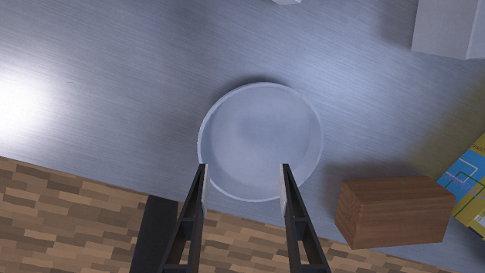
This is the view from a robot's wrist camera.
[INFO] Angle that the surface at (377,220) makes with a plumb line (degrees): 90
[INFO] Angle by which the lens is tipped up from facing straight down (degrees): 24
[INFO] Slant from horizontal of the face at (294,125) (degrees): 0
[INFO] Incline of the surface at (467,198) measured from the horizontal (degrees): 90
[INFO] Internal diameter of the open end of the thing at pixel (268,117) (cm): 7.0
